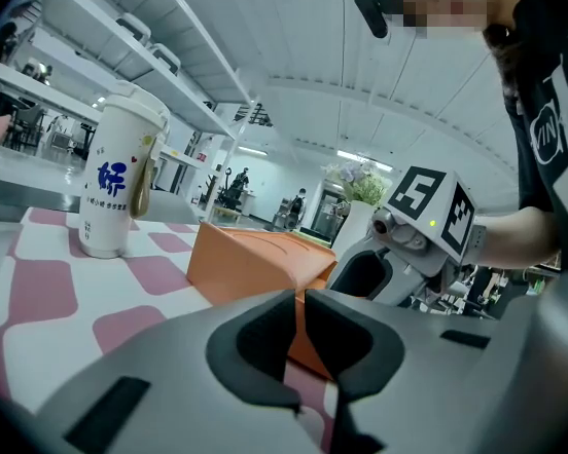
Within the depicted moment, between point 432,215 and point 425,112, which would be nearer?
point 432,215

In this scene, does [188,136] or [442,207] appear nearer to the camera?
[442,207]

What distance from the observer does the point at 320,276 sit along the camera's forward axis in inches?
13.65

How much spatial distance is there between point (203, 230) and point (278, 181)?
456.3 centimetres

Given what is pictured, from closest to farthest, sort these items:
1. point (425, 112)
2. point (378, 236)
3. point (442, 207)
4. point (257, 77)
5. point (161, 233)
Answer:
point (442, 207) → point (378, 236) → point (161, 233) → point (425, 112) → point (257, 77)

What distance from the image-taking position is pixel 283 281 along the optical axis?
12.9 cm

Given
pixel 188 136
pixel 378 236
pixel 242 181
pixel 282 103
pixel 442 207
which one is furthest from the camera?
pixel 242 181

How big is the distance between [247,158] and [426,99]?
4.740 m

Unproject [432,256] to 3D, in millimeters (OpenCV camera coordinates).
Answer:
(128, 29, 101)

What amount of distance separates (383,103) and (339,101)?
76.0 centimetres

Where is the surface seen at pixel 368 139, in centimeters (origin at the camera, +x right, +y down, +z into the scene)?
(174.1, -181.7, 263.7)

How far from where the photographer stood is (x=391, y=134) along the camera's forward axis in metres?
2.159

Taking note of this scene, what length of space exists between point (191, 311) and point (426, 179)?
0.879 ft

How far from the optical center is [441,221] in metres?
0.085

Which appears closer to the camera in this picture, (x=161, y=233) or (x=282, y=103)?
(x=161, y=233)

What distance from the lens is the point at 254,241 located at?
23.6 cm

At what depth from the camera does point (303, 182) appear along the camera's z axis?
14.292 feet

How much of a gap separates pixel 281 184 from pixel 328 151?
5.435ft

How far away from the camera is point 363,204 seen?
433mm

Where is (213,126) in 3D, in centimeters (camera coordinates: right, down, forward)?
(-70.5, -95.7, 128.0)

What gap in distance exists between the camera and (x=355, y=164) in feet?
1.379

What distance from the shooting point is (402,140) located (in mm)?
2150

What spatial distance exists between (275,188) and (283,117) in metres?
2.037
